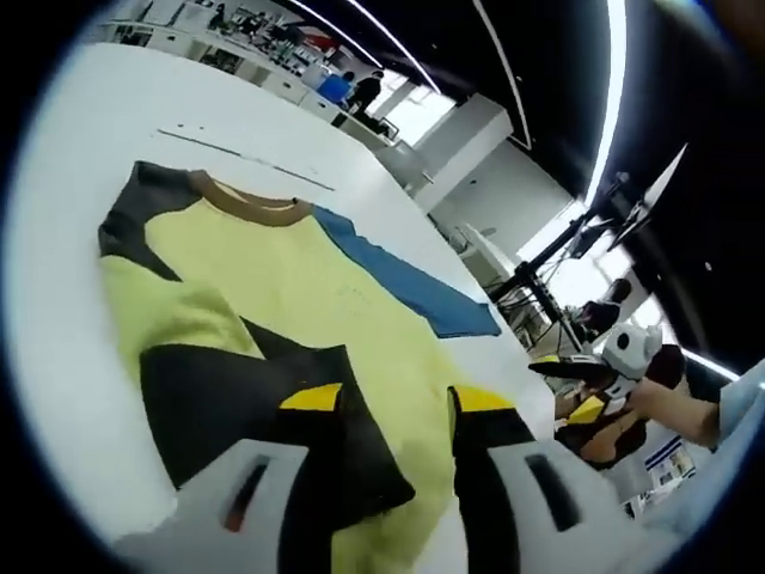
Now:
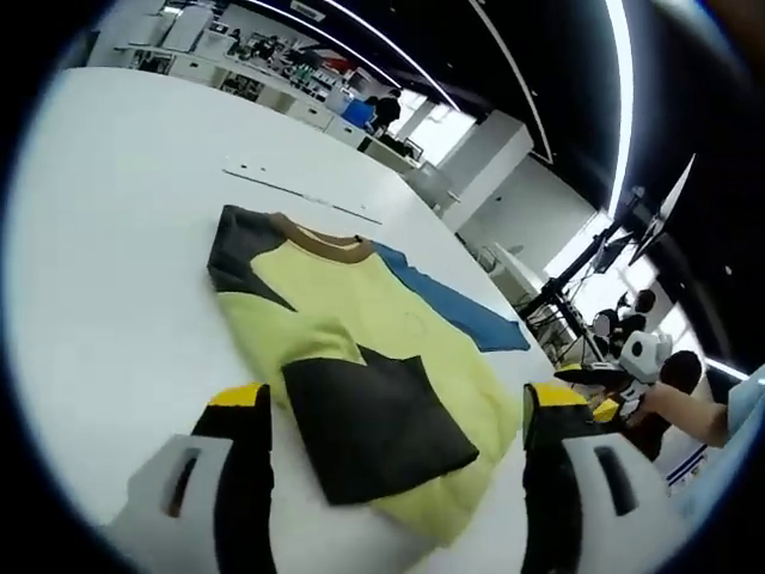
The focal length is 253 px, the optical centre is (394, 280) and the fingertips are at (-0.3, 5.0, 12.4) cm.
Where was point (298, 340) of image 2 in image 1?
[159, 318]
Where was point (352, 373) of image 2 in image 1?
[229, 370]
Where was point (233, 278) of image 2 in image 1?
[110, 238]
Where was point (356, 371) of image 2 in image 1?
[241, 365]
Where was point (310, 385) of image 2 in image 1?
[166, 382]
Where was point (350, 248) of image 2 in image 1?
[281, 210]
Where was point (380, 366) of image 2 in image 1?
[285, 358]
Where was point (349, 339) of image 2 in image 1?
[233, 318]
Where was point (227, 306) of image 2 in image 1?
[106, 276]
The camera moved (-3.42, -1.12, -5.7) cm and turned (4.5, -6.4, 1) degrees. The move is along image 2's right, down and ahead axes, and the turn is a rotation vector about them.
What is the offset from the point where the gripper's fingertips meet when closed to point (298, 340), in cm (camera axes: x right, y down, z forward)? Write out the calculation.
Same point in image 1: (159, 318)
Lens distortion: too large to triangulate
Depth ≈ 13.7 cm
Right of the camera ≈ -5.6 cm
Down from the camera ≈ 3.5 cm
From the fingertips = (right, down, depth) - fingertips = (-5.6, 3.5, 13.7) - (-0.3, 5.0, 12.4) = (-5.3, -1.5, 1.3) cm
Between the fingers? no
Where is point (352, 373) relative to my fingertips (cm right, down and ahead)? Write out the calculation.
Same point in image 1: (229, 370)
Lens distortion: too large to triangulate
Depth ≈ 14.3 cm
Right of the camera ≈ -2.6 cm
Down from the camera ≈ 5.6 cm
From the fingertips = (right, down, depth) - fingertips = (-2.6, 5.6, 14.3) - (-0.3, 5.0, 12.4) = (-2.3, 0.6, 1.9) cm
Between the fingers? no
